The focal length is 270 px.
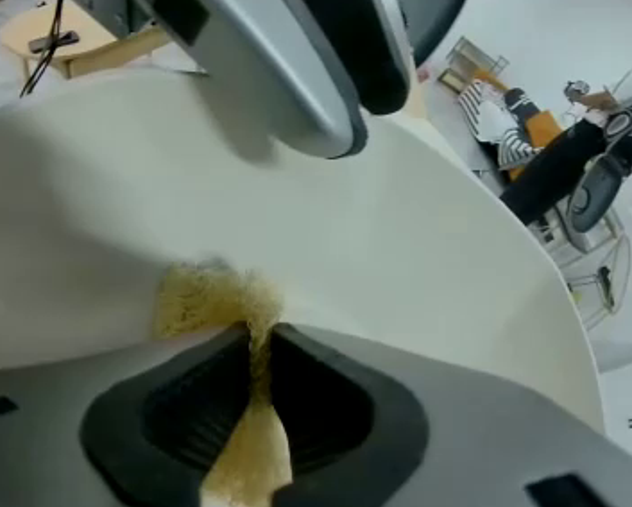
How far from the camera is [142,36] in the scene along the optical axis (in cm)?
66.1

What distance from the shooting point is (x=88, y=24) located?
1.708ft

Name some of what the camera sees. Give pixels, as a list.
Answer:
- yellow sponge (215, 303)

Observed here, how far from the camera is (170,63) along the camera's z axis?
119.7cm

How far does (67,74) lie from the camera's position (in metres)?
0.511

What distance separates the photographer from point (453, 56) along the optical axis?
3.042 meters

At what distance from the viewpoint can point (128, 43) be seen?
625mm

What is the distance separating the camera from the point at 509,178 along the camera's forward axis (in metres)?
2.358

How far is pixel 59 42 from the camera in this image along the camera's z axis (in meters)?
0.438
